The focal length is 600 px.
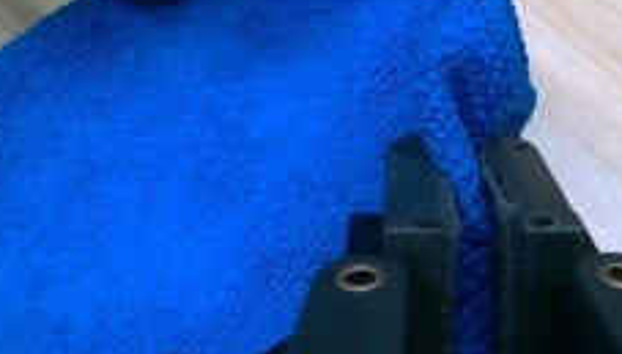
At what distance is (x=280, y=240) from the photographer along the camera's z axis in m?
0.119

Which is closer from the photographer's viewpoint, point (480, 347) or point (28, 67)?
point (480, 347)

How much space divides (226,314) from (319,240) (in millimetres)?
22

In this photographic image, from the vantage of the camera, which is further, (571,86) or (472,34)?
(571,86)

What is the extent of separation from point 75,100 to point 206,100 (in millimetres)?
28

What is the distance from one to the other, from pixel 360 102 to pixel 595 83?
0.070 m

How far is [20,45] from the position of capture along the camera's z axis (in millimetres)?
139

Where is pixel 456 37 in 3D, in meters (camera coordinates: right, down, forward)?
(0.025, -0.024, 0.099)

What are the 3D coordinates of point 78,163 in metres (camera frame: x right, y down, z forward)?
(-0.048, -0.003, 0.133)

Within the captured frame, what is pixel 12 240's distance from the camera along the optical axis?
12.5cm

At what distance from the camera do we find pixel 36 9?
171mm

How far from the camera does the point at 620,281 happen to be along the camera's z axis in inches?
2.56

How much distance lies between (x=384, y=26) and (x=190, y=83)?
1.87 inches

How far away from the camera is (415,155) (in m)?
0.094

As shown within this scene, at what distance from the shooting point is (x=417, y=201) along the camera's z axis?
8.0 centimetres

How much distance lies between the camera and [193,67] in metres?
0.137

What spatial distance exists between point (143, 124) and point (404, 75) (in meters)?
0.060

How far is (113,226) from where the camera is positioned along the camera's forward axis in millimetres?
128

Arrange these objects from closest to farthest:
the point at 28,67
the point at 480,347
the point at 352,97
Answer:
the point at 480,347, the point at 352,97, the point at 28,67

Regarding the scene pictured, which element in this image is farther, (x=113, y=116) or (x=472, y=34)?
(x=113, y=116)

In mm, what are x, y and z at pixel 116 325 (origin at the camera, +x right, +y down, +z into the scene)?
(-34, 26, 116)

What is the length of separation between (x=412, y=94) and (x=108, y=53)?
2.91 inches

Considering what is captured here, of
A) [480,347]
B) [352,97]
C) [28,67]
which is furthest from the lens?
[28,67]
